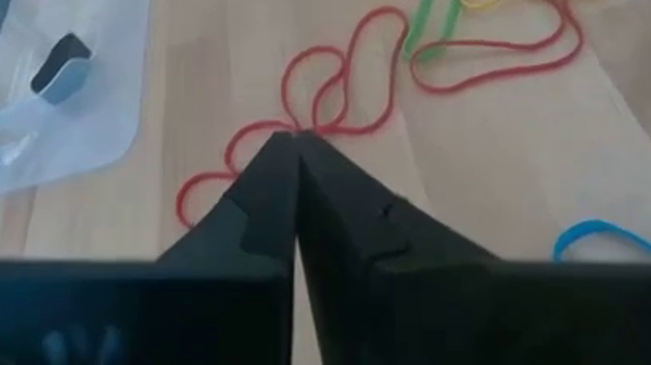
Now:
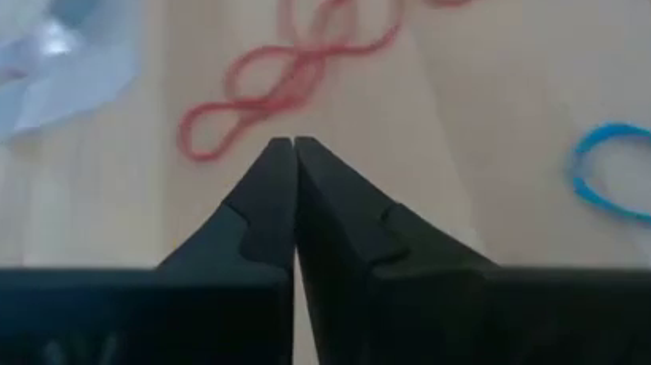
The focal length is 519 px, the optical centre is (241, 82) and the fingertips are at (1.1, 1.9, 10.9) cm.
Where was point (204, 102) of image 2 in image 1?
[202, 171]
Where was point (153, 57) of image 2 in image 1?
[153, 125]
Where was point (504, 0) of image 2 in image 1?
[491, 93]
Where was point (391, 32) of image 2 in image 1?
[385, 115]
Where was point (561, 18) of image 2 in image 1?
[543, 114]
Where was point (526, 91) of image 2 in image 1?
[511, 181]
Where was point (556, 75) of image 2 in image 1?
[539, 168]
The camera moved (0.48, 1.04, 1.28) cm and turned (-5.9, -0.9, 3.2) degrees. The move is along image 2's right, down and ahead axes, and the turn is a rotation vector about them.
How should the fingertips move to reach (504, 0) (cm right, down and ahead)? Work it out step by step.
In image 1: (491, 93)
Lens distortion: small
With the camera's turn undone = (491, 93) rotated by (5.9, 0.9, -3.2) degrees = (501, 25)
Shift in y = 25 - 0 = 25 px
Pixels from centre = 25 - 82 = -57 px
Depth = (focal length * move down - pixels from centre * move ahead) / shift = (519 * 1.04 - (-57) * 1.28) / 25 = (539.76 - (-72.96)) / 25 = 612.72 / 25 = 24.5 cm
Right of the camera = (x - centre x) * depth / focal length = (504 - 241) * 24.5 / 519 = 12.4 cm
Down from the camera = (y - centre y) * depth / focal length = (0 - 82) * 24.5 / 519 = -3.9 cm
From the fingertips = (right, down, depth) - fingertips = (12.4, -3.9, 24.5) - (1.1, 1.9, 10.9) = (11.3, -5.8, 13.6) cm
Would the fingertips close on that exact spot? no
